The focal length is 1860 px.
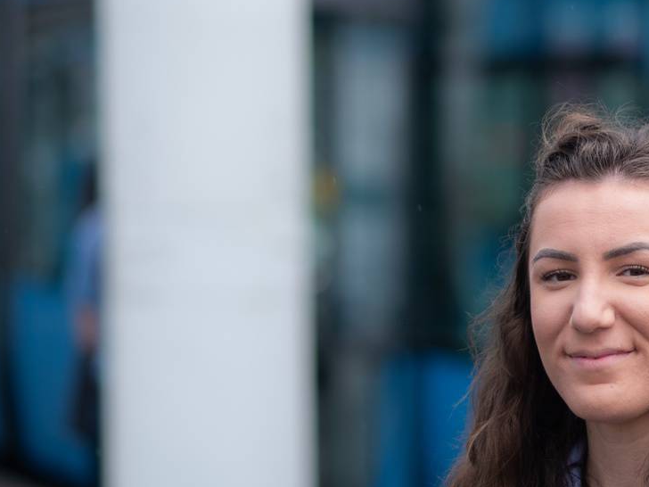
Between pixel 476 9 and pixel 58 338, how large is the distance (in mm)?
3642

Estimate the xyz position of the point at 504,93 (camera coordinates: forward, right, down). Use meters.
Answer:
(6.08, 0.59, -0.49)

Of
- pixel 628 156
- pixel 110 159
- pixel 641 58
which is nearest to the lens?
pixel 628 156

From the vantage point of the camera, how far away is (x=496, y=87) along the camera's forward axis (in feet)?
20.1

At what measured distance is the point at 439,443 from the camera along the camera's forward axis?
20.5 feet

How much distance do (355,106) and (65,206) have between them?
2.78 m

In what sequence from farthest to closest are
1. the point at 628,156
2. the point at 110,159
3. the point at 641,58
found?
the point at 641,58 → the point at 110,159 → the point at 628,156

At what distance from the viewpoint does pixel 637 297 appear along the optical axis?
206cm

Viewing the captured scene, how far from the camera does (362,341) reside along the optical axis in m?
6.77

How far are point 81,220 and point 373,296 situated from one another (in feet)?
4.32

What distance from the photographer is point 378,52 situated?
671cm

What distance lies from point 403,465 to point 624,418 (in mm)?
4433

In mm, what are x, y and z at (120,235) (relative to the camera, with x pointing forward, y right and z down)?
(4125, -440, -17)

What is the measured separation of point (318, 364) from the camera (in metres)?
7.04

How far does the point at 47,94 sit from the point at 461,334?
384 centimetres

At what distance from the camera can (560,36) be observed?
19.0 feet

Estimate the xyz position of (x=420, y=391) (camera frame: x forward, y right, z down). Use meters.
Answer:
(6.44, 0.33, 0.51)

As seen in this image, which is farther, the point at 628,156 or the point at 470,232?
the point at 470,232

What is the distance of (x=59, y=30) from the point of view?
928 cm

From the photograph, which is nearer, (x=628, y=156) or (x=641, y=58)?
(x=628, y=156)

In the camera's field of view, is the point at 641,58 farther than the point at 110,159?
Yes

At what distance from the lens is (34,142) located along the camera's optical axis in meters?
9.65

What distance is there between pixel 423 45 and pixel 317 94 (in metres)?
0.70
